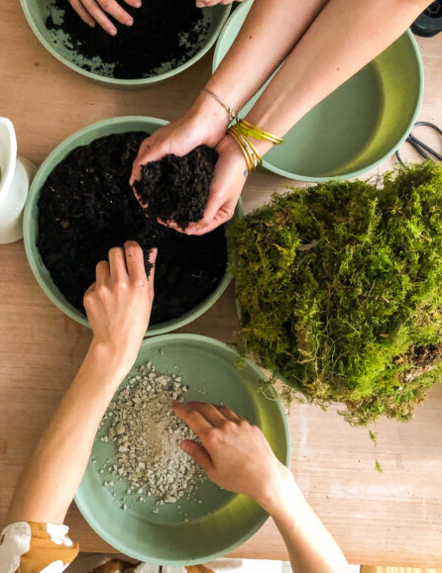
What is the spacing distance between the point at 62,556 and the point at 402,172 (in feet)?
2.38

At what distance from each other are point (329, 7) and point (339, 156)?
0.82 ft

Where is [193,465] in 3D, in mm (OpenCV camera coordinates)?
(-47, 301, 903)

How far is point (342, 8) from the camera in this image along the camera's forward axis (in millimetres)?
789

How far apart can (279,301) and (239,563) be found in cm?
68

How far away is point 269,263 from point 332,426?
13.8 inches

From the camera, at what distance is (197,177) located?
0.75 meters

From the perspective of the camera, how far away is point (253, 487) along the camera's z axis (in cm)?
81

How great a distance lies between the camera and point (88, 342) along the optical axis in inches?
34.4

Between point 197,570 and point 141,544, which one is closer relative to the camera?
point 141,544

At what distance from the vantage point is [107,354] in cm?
80

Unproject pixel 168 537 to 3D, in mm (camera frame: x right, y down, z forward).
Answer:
(-84, 403, 864)

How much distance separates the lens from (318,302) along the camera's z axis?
686 mm

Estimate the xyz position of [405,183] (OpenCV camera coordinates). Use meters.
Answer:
(0.25, -0.14, 0.72)

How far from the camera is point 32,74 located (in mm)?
894

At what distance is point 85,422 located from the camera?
31.7 inches

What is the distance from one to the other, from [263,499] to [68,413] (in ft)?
1.05

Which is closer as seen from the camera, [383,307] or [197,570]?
[383,307]

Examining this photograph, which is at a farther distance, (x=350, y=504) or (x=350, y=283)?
(x=350, y=504)

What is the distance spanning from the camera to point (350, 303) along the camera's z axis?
0.67m

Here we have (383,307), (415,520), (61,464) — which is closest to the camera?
(383,307)

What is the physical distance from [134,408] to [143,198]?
1.18 ft

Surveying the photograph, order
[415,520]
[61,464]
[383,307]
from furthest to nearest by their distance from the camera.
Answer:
[415,520] → [61,464] → [383,307]
